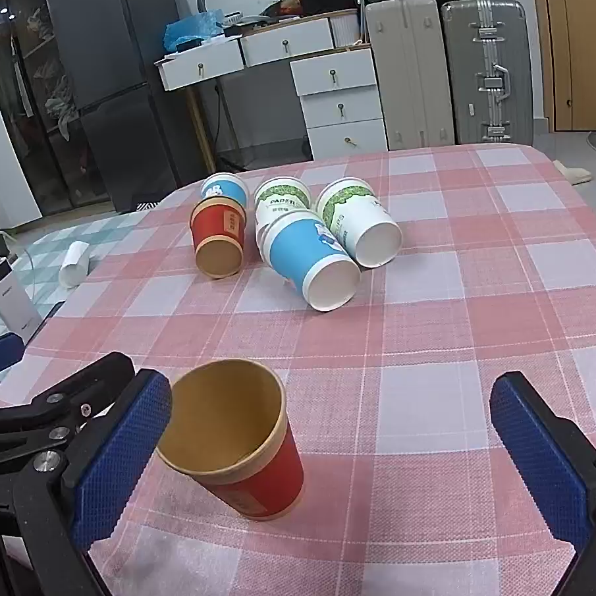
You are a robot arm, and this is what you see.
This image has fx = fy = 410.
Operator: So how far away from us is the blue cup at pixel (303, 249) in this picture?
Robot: ~35.0 cm
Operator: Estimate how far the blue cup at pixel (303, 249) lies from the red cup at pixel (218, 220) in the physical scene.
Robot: ~14.6 cm
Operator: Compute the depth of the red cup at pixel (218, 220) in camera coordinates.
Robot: ~44.7 cm
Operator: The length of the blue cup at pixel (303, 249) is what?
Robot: ~10.1 cm
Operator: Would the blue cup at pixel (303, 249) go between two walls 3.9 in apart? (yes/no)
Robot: Yes
